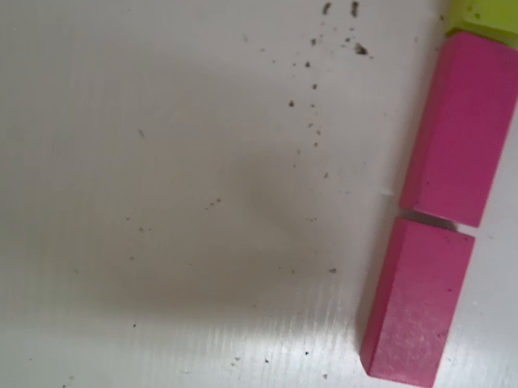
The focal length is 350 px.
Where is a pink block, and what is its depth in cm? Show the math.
Position in the image: (426, 261)
Edge pixels: (393, 380), (436, 227)
Span in pixels = √((436 − 393)² + (380 − 227)²) = 159 px
Real span ≈ 5.9 cm
Distance from the camera = focal length × real span ÷ span in pixels = 350 × 5.9 ÷ 159 = 13.0 cm
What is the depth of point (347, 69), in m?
0.133
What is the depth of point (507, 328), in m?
0.154
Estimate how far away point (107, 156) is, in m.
0.132
